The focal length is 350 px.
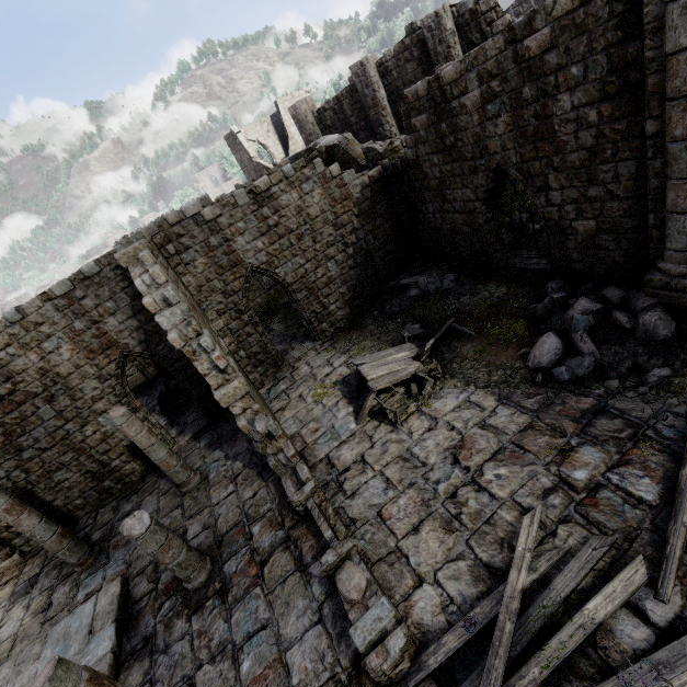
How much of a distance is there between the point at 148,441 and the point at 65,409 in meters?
3.99

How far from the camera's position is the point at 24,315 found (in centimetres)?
1053

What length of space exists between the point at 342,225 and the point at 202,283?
229 inches

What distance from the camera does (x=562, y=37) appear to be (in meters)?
6.89

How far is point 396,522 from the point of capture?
7141 millimetres

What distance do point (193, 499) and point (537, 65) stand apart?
14127 mm

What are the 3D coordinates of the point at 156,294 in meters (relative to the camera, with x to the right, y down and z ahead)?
(-4.32, -1.14, 8.07)

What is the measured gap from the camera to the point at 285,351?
15911 millimetres

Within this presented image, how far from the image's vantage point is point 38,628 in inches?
362

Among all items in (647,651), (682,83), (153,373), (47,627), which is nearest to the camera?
(647,651)

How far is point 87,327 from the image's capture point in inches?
443

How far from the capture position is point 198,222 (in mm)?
11800

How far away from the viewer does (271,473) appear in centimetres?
999

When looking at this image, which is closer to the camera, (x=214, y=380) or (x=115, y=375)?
(x=214, y=380)

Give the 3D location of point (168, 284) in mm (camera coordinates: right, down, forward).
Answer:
(-4072, -1376, 8127)

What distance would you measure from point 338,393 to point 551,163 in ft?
28.2

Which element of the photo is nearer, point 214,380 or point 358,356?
point 214,380

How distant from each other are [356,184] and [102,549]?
15070 mm

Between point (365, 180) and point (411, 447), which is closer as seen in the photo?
point (411, 447)

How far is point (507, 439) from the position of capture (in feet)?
24.6

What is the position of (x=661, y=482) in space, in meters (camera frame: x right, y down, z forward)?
(5.12, 2.24, 5.67)

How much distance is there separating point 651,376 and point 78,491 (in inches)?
674

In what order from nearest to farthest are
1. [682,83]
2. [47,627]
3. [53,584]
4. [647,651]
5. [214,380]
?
[647,651]
[682,83]
[214,380]
[47,627]
[53,584]
